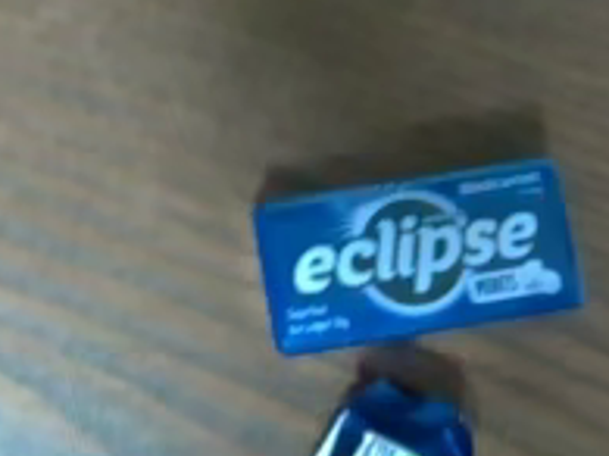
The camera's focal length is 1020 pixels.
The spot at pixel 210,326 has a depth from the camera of 0.272 meters.
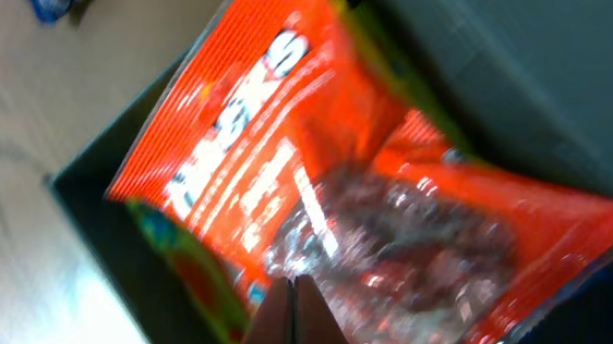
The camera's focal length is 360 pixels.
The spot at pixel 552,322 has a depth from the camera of 0.161 meters.
